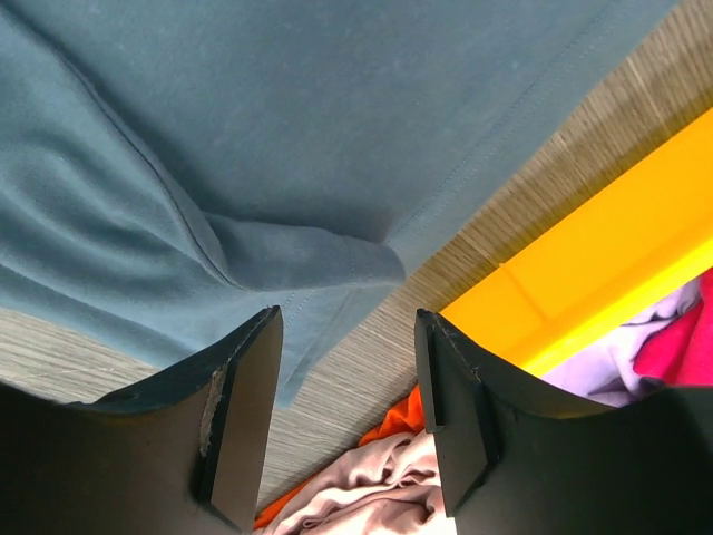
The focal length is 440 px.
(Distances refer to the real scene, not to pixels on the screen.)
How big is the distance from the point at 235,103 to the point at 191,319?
8.4 centimetres

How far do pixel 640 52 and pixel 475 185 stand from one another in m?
0.076

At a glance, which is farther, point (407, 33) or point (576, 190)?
point (576, 190)

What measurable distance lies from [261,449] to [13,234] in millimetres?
101

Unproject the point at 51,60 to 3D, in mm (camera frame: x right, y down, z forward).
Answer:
(-85, -57, 120)

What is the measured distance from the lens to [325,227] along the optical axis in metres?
0.173

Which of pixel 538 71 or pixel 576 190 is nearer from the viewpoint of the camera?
pixel 538 71

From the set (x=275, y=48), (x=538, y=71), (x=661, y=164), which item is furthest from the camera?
(x=661, y=164)

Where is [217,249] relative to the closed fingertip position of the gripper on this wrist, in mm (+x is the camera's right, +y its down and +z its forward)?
(-45, -24, 1)

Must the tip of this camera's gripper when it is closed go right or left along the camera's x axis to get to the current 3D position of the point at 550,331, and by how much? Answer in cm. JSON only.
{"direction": "right", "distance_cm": 7.2}

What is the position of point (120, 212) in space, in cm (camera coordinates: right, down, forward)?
(-7.7, -1.8, 14.0)

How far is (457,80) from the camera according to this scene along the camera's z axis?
0.499ft

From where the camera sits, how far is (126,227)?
147mm

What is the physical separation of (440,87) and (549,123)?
50 mm

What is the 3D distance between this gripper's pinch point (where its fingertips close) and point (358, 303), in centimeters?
5.1

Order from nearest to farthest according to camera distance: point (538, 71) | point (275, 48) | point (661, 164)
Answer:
point (275, 48), point (538, 71), point (661, 164)

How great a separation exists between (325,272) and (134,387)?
0.086 m

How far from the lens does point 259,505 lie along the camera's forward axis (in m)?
0.291

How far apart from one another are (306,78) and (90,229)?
0.283ft

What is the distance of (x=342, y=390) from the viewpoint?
0.240 meters

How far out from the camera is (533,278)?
0.604 ft

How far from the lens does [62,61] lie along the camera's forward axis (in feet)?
0.397

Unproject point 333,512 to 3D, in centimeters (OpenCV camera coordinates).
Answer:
(-1.5, 15.4, 27.2)

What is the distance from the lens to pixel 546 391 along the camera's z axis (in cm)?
7.8

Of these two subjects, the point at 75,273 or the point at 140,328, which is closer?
the point at 75,273

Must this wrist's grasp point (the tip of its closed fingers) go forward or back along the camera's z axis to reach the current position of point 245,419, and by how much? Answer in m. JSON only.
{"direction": "back", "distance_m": 0.049}

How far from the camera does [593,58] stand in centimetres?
15.8
